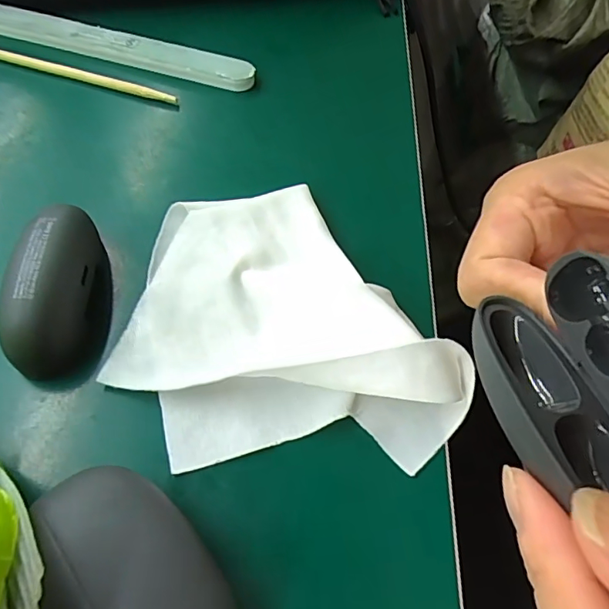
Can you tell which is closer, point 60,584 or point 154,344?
point 60,584

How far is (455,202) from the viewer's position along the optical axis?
3.808 feet

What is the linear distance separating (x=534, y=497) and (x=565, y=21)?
1123mm

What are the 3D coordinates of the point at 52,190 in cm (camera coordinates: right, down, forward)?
(-12.0, -5.4, 23.0)

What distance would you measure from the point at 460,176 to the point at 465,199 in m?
0.055

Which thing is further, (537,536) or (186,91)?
(186,91)

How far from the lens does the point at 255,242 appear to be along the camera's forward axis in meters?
0.206

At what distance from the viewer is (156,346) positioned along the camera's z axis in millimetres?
181

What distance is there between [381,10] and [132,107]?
0.186m

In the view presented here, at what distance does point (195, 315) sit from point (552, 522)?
13.3 centimetres

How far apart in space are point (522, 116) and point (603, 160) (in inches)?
45.65

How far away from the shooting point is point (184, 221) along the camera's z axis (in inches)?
8.05

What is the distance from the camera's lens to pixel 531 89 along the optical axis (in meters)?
1.107

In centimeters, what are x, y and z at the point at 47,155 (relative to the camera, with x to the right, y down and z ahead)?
(-12.6, -7.3, 23.7)

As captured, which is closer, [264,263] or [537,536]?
[537,536]

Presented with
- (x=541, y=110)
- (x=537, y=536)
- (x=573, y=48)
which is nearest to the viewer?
(x=537, y=536)

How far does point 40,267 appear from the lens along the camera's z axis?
0.166m

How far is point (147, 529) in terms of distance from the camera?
0.429ft

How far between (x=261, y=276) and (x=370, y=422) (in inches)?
2.77

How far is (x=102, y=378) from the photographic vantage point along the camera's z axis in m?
0.172

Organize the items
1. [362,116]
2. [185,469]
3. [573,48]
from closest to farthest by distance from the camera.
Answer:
[185,469]
[362,116]
[573,48]

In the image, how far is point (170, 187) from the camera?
9.60 inches

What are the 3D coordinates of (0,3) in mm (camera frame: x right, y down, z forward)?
(-183, -181, 287)
